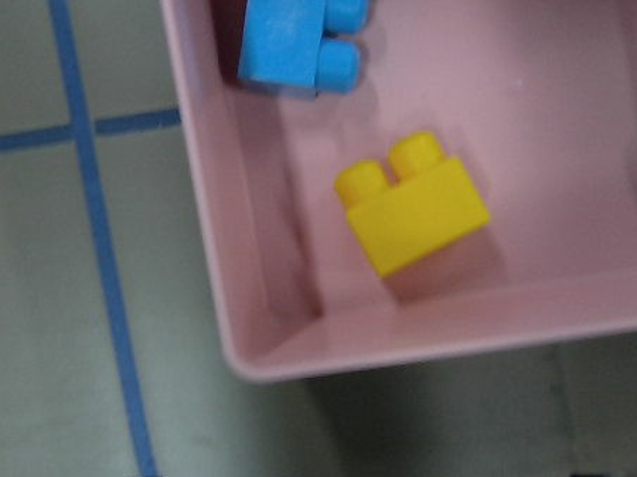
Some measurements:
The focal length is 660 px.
Quick one: depth of the surface at [116, 0]? Reply in plain English.
=> Looks like 357 mm.
For this image, is the surface at [264, 389] less than 200 mm away from the camera? (Y/N)
=> N
How far off is the surface at [336, 2] from whoever took this picture? Reply in plain English.
=> Its depth is about 328 mm.
So how far away from us is the surface at [504, 445] in this picture? Reply in plain English.
=> 362 mm from the camera.
Find the distance between the surface at [305, 91] and the camera. Reply in plain English.
=> I'd say 340 mm.
